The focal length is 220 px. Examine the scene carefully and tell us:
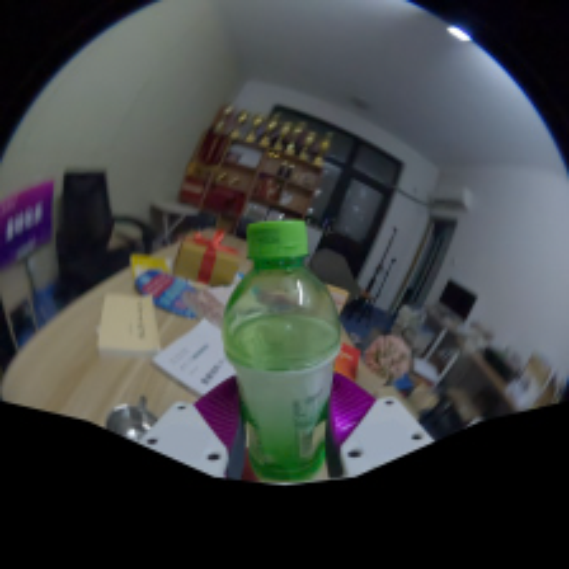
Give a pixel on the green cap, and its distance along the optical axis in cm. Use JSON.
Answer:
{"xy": [278, 247], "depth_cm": 8.8}

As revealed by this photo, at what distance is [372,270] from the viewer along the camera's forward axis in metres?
3.485

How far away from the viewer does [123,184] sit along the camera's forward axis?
1.394 metres

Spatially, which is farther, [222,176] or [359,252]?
[359,252]

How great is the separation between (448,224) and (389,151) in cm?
150.6

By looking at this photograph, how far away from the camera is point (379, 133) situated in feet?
8.728

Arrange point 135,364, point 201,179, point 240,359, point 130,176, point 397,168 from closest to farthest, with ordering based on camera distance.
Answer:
point 240,359 → point 135,364 → point 130,176 → point 201,179 → point 397,168

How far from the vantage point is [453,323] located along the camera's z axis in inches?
73.83

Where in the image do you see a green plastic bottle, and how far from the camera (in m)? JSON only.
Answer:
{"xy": [280, 356], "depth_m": 0.082}

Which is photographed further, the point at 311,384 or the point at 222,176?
the point at 222,176

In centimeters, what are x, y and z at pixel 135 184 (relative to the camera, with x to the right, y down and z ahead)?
(-143.7, -94.9, 159.5)

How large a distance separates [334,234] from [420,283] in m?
1.725

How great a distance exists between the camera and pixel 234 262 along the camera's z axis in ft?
2.236

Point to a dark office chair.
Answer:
[90, 219]

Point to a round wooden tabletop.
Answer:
(77, 356)

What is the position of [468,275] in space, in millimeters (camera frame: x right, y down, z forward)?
(2183, -91, 1959)

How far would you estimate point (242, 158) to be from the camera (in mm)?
2672

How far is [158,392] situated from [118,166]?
73.21 inches

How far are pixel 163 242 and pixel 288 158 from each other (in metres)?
1.917

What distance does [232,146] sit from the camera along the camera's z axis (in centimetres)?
259.3

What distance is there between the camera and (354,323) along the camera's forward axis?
301.3 centimetres
